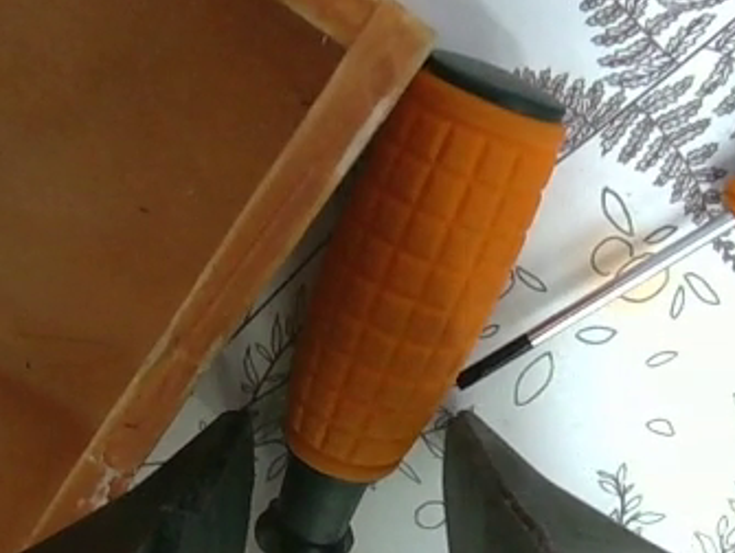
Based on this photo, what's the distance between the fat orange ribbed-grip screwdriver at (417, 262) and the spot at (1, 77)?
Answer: Measured point to point, the fat orange ribbed-grip screwdriver at (417, 262) and the spot at (1, 77) are 7.2 cm apart.
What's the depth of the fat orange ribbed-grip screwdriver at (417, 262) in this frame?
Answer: The camera sees the fat orange ribbed-grip screwdriver at (417, 262) at a depth of 11.9 cm.
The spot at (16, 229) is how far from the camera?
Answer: The distance between the lens and the spot at (16, 229) is 14.0 cm.
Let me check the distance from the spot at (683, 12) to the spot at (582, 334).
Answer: Straight-line distance, the spot at (683, 12) to the spot at (582, 334): 5.3 cm.
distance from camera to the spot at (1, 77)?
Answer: Measured from the camera, the spot at (1, 77) is 13.4 cm away.
